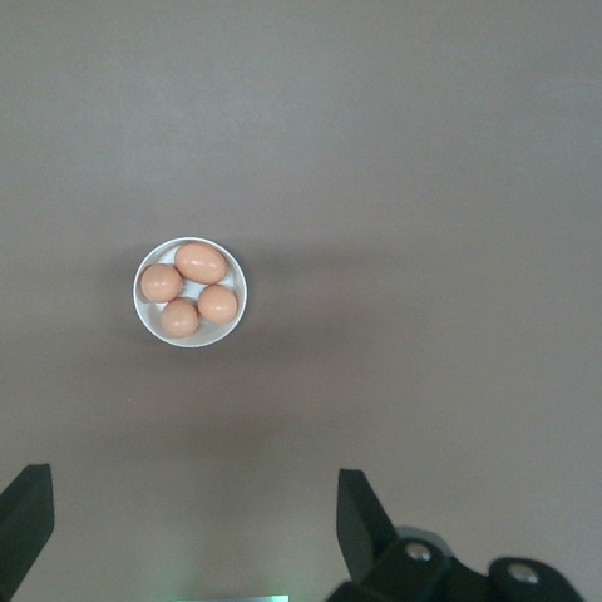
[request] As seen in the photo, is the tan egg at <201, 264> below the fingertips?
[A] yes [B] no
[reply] [B] no
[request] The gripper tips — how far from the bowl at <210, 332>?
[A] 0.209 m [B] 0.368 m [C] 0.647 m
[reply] [B] 0.368 m
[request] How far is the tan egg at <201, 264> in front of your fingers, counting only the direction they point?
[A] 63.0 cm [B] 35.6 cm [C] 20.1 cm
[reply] [B] 35.6 cm
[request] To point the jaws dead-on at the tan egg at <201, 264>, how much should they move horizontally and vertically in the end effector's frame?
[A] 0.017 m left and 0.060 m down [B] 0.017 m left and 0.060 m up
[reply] [B] 0.017 m left and 0.060 m up
